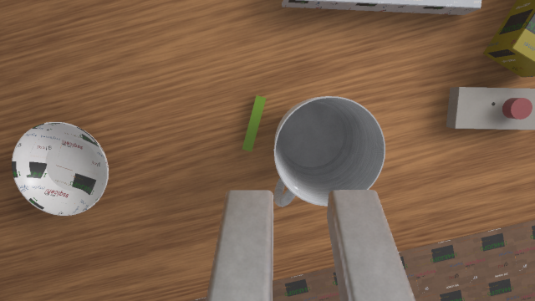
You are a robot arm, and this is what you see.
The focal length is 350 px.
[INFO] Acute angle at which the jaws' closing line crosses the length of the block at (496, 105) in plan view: 2 deg
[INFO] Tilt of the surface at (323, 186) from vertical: 3 deg
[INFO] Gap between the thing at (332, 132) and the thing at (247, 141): 1 in
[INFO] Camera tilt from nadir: 9 deg
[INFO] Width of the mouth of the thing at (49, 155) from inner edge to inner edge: 4 in
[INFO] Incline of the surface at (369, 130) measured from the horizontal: 88 deg
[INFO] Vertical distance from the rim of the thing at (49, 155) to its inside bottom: 1 in
